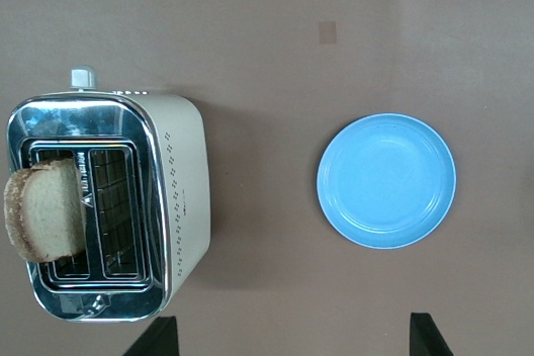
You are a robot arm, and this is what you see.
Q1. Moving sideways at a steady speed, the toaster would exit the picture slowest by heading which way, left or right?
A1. right

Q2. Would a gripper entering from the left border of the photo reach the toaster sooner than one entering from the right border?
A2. yes

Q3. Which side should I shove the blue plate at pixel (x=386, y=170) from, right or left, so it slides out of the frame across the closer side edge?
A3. left

